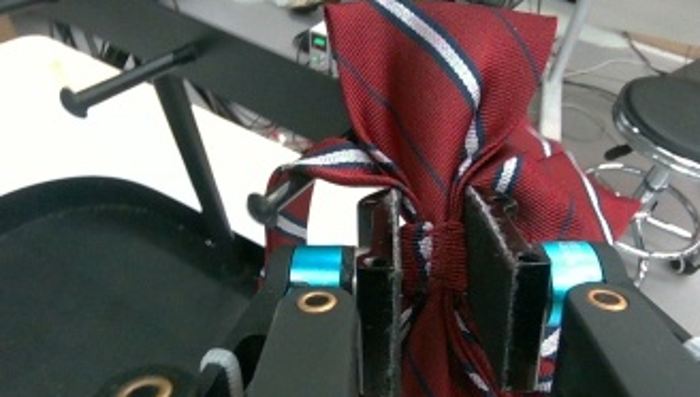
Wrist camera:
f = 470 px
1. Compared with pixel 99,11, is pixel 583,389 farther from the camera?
no
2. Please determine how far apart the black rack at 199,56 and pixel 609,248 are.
13.0 cm
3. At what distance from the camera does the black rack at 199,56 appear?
15.1 cm
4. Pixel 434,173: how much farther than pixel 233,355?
3.3 cm
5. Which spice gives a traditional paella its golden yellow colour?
Saffron
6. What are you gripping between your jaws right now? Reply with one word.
Tie
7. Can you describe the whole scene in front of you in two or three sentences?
My two black jaws are closed around a bunched red tie with navy and white stripes, in front of a black stand with pegs. A white tabletop and a rounded black surface are on the left. Behind them, a round black stool with a metal base stands on a grey floor with some loose cables.
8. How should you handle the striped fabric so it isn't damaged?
Hold it gently but firmly, and move it slowly so it doesn't snag on the nearby pegs.
